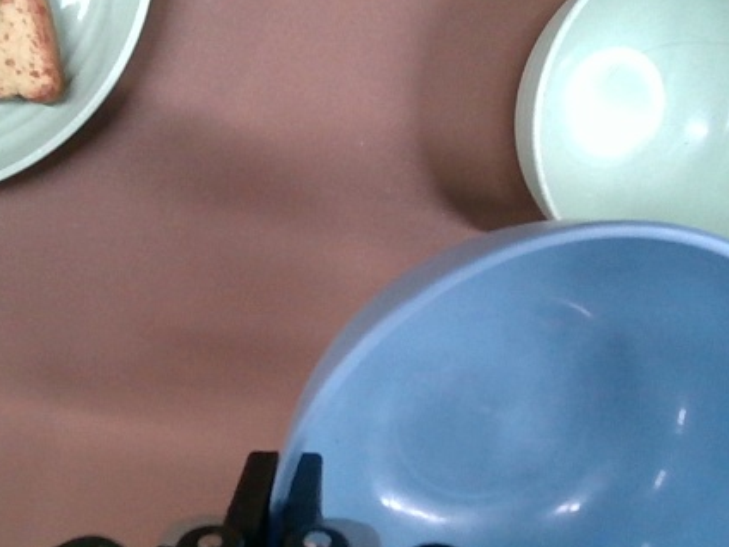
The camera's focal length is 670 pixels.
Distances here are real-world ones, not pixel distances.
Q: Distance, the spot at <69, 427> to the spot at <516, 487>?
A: 199 millimeters
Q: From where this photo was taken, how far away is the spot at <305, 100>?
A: 279 millimeters
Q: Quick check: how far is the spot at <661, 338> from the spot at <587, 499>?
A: 55 millimeters
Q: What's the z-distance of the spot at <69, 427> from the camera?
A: 292 millimeters
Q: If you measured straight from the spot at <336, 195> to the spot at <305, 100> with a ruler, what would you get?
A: 43 millimeters
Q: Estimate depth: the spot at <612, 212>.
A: 310 millimeters
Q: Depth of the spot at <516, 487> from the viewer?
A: 203 millimeters
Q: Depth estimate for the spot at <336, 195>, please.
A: 294 millimeters
